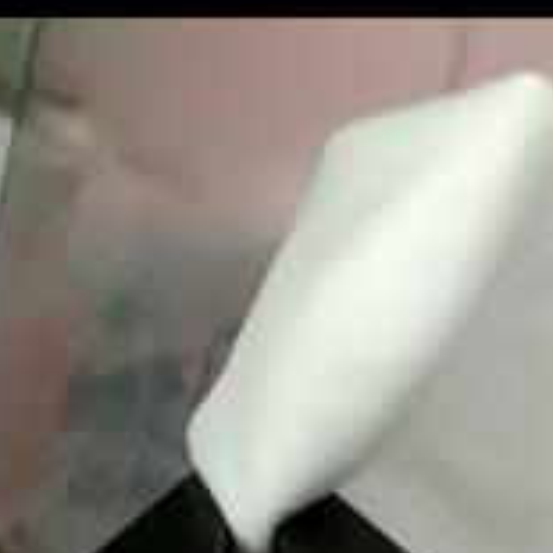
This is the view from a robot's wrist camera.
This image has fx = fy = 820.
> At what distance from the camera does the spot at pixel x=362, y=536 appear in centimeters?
14.0 cm
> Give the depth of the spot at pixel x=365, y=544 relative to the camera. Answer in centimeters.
14.3 cm
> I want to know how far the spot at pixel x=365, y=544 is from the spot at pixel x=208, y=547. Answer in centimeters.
2.8 cm
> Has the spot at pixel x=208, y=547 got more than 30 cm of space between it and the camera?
No
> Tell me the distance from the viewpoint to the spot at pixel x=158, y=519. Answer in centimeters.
14.8 cm
